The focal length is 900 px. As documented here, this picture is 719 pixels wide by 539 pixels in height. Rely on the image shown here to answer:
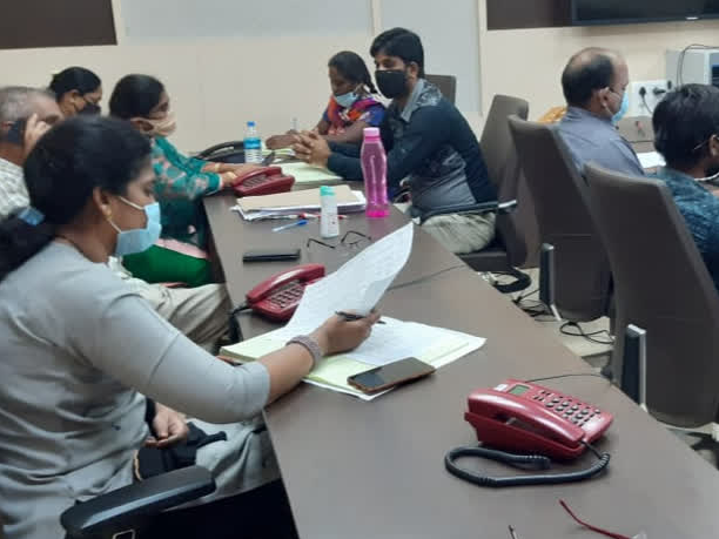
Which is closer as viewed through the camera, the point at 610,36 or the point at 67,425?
the point at 67,425

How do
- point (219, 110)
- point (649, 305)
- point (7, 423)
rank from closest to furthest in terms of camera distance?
1. point (7, 423)
2. point (649, 305)
3. point (219, 110)

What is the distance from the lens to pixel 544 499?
116 cm

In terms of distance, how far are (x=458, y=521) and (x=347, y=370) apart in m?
0.53

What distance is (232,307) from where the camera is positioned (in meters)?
2.11

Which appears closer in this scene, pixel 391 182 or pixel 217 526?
pixel 217 526

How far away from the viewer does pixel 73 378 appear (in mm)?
1513

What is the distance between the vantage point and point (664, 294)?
2.10 m

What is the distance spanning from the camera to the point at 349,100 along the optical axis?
4257 millimetres

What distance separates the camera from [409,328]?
179 centimetres

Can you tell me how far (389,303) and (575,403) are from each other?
723 mm

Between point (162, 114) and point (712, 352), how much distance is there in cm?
199

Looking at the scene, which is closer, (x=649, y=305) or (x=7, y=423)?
(x=7, y=423)

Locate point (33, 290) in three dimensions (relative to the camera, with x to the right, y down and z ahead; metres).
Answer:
(-0.53, 0.03, 1.48)

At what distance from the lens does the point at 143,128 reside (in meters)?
3.13

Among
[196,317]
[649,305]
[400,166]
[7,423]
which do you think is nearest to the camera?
[7,423]

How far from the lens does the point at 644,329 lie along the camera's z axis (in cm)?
218

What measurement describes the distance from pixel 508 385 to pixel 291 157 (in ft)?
9.64

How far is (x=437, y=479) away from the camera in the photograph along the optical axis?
1.23 meters

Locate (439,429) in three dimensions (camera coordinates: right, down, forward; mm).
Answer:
(125, 248, 1382)

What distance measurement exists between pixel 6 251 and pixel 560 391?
948 mm

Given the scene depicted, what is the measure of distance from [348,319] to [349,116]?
8.67ft

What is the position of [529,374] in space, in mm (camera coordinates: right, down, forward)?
(296, 182, 1547)
